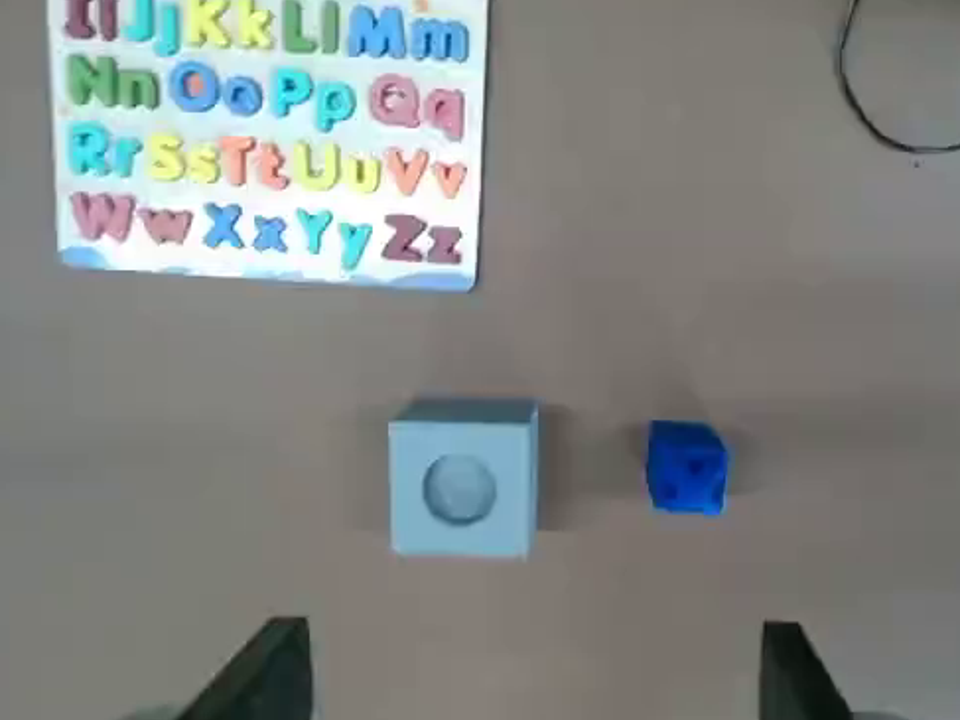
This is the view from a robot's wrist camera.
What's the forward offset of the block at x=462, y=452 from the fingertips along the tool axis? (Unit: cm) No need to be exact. ~33 centimeters.
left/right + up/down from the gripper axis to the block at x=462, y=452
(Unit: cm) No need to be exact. 7 centimeters left, 4 centimeters down.
